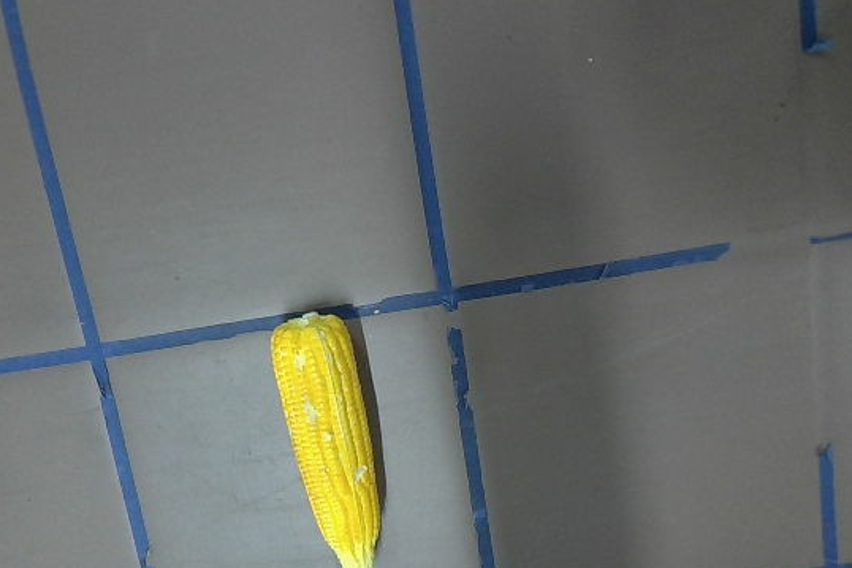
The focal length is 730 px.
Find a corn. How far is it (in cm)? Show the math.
Pixel: (312, 348)
Endpoints: (296, 457), (369, 441)
Size in pixels = √((369 - 296)² + (457 - 441)²) = 75 px
Actual size ≈ 4.7 cm
Depth = focal length × actual size / size in pixels = 730 × 4.7 / 75 = 45.7 cm
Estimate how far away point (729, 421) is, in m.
0.50
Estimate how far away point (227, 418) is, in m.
0.50
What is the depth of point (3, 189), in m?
0.47
